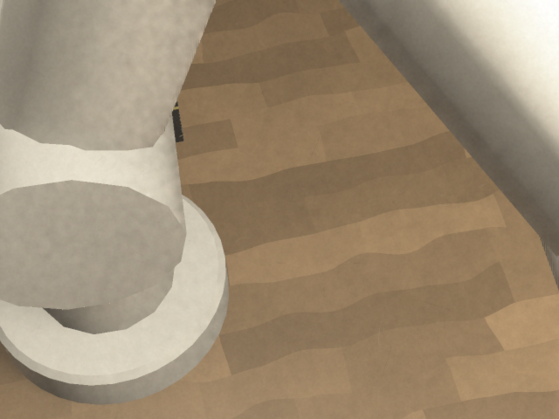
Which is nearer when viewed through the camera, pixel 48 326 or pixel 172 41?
pixel 172 41

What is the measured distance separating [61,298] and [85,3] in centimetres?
17.9

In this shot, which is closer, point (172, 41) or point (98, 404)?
point (172, 41)

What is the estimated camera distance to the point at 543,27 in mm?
254

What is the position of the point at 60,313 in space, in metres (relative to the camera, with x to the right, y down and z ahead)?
(-0.121, 0.058, 0.551)

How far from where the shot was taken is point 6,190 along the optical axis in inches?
16.27

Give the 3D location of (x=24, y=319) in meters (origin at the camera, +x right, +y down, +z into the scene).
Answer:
(-0.146, 0.063, 0.568)

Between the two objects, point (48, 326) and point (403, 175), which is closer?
point (48, 326)

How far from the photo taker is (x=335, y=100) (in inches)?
27.54

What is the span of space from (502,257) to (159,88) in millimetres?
296

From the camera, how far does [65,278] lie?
47.6 centimetres

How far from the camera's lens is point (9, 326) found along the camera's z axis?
566 millimetres

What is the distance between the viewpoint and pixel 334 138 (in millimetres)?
681

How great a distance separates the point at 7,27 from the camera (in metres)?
0.401

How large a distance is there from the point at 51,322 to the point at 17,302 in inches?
3.24

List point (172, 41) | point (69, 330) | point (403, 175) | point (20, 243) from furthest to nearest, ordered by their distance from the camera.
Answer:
point (403, 175) > point (69, 330) > point (20, 243) > point (172, 41)

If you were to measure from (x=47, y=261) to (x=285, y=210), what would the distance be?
219 mm

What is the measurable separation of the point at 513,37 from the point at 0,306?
399mm

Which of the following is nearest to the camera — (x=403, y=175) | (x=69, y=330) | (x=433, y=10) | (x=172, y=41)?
(x=433, y=10)

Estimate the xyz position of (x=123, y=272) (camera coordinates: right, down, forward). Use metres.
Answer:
(-0.075, 0.031, 0.479)

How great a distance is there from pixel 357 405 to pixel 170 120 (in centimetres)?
20.2

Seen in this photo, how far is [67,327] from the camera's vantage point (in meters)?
0.564

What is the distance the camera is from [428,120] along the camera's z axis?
2.256 feet
